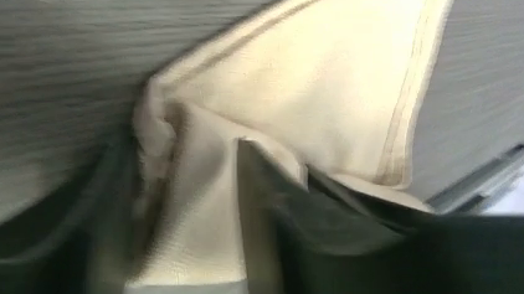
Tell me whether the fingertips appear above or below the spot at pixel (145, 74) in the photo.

The fingertips appear below the spot at pixel (145, 74) in the photo.

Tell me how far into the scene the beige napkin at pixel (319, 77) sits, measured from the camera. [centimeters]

Depth: 21.0 centimeters.

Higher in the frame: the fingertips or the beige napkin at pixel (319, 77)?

In the frame, the beige napkin at pixel (319, 77) appears higher than the fingertips.

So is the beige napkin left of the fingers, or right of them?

Hmm, right.

